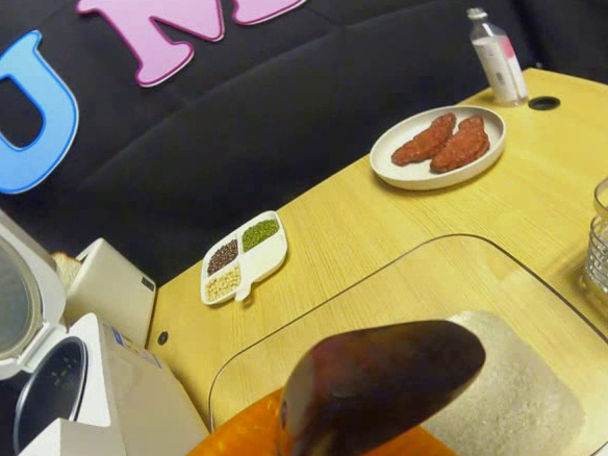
Q: If I drew a straight line from the bottle at pixel <497, 62> to the spoon at pixel <375, 385>, how long would it be? Report lengths in centimeters. A rough figure will do.
A: 53
Q: Give me the range from the camera to the bottle at pixel <497, 62>. Report lengths in centimeters. A rough figure will do.
A: 38
Q: Has the spoon at pixel <375, 385> got more than 15 centimeters of space between it and the camera? (yes/no)
A: No.
Q: Is pixel <276, 304> at a shallower depth than pixel <465, 350>? (yes/no)
A: No.
Q: Say the depth of pixel <352, 166>. Report lengths in centimeters. A rough figure will do.
A: 56
Q: Which is nearer to the camera, would you say: pixel <345, 68> or pixel <502, 101>?
A: pixel <502, 101>
